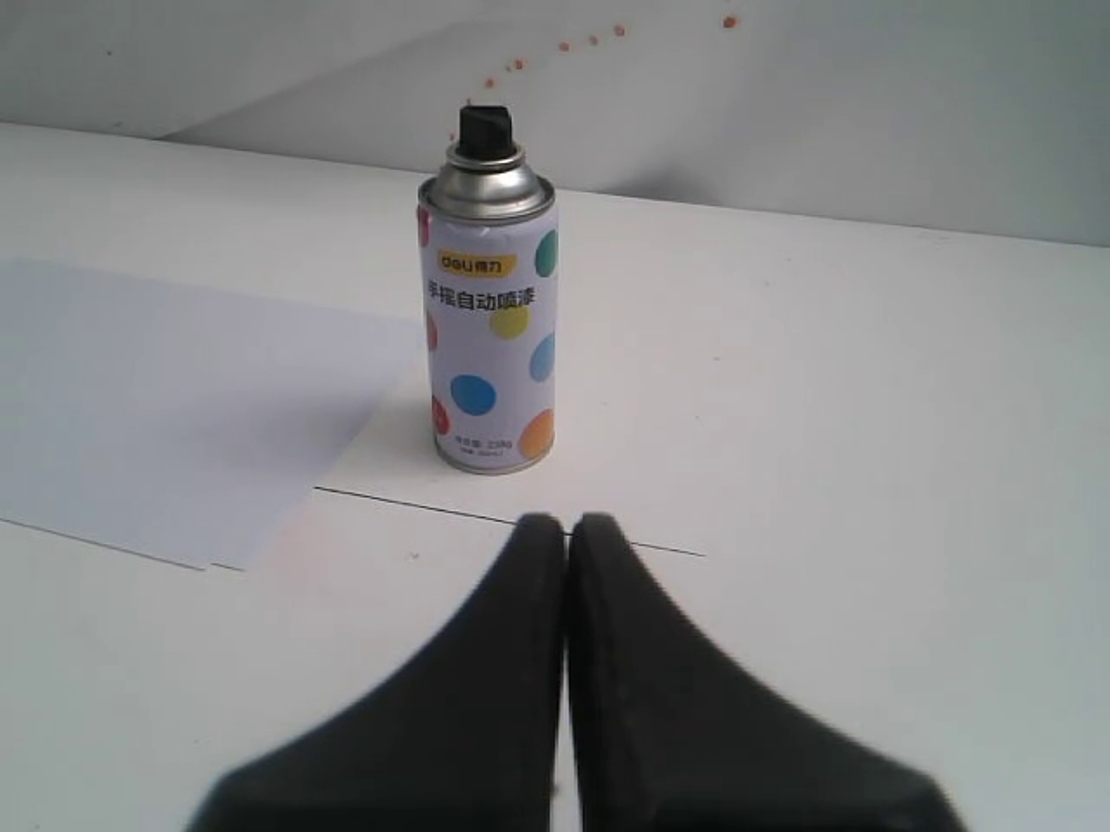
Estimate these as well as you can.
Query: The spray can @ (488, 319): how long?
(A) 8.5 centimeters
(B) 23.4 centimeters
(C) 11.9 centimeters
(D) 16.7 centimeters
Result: D
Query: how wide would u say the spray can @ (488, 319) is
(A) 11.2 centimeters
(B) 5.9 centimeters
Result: B
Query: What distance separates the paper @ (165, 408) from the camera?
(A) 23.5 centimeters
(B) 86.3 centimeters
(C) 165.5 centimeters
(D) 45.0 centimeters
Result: D
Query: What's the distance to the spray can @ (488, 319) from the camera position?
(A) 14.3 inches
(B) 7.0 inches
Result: A
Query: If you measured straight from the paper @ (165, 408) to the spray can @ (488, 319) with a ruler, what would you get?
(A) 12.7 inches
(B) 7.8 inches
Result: B
